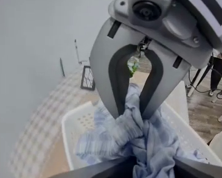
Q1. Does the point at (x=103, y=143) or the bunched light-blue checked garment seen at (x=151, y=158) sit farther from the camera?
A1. The point at (x=103, y=143).

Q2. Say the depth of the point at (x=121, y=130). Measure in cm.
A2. 8.6 cm.

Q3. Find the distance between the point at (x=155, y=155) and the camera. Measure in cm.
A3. 6.6 cm.

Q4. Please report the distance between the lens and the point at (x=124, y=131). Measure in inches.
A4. 3.3 in.

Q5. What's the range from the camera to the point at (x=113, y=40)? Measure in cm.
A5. 8.6 cm.

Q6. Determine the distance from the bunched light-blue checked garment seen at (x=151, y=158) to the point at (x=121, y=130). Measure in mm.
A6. 41 mm.

